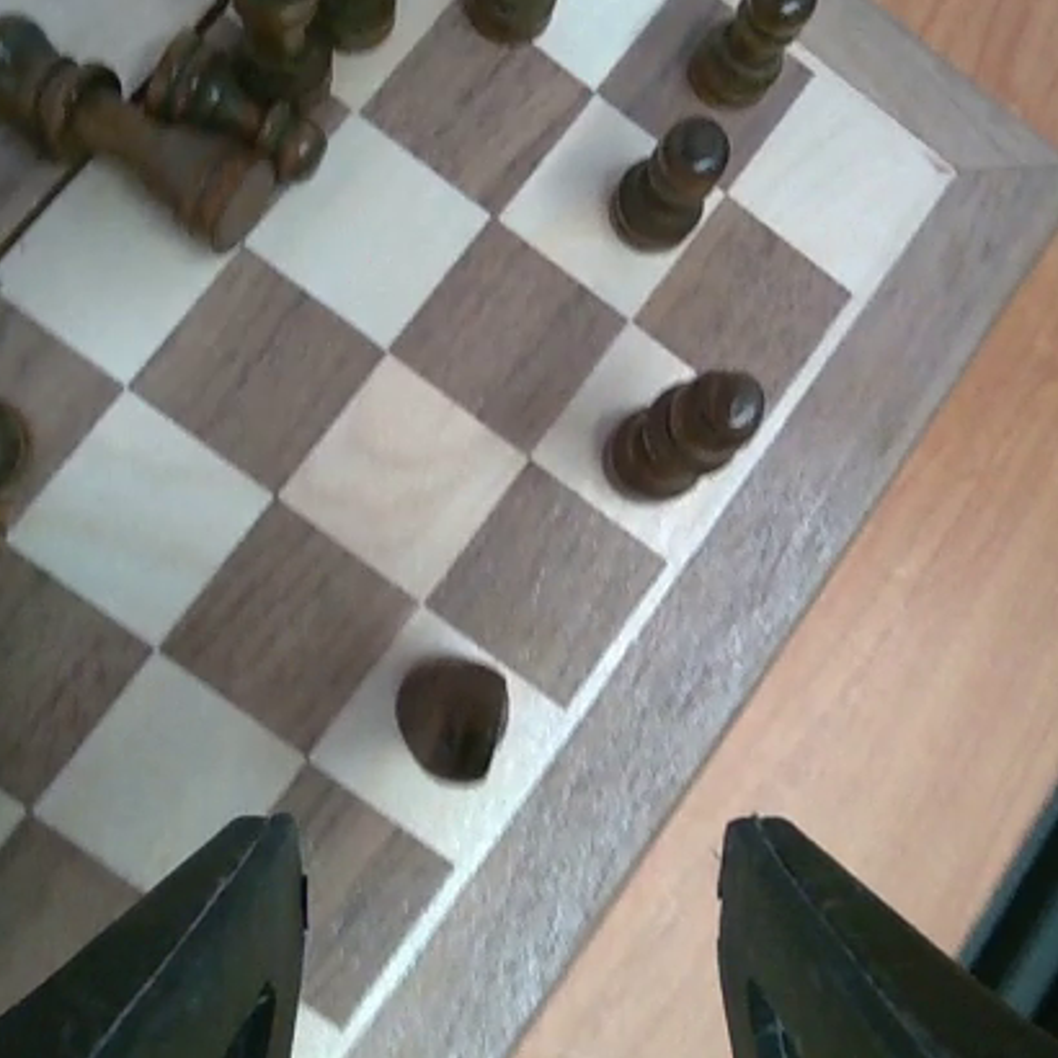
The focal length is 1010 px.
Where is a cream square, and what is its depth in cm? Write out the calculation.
Position in the image: (403, 478)
Endpoints: (351, 549), (458, 406)
Span in the image = sqrt((458 - 351)**2 + (549 - 406)**2) = 179 px
Actual span ~ 3.0 cm
Distance from the camera = focal length * actual span / span in the image = 1010 * 3.0 / 179 = 16.9 cm
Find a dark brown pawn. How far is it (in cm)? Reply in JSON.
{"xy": [450, 703], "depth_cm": 14.4}
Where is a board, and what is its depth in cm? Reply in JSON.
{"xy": [313, 473], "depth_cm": 16.6}
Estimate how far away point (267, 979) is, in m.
0.08
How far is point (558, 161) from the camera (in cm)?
17.8
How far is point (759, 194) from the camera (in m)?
0.18
